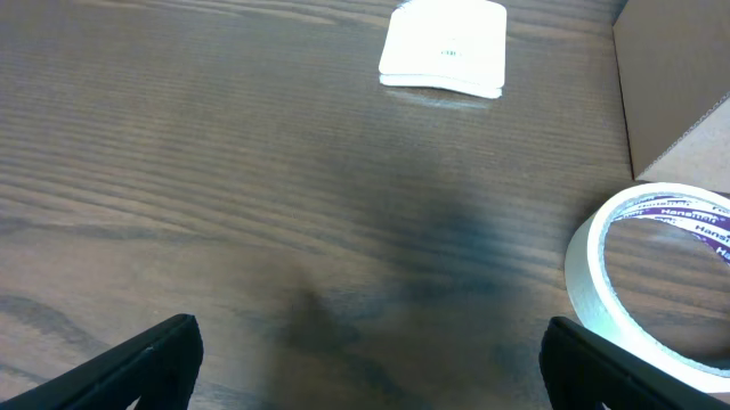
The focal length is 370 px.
Prompt: Would you say the tape roll at (675,204) is left or right of the gripper?
Response: right

Prompt: How far does the hand have to reach forward to get level with the tape roll at (675,204)?
Response: roughly 9.0 cm

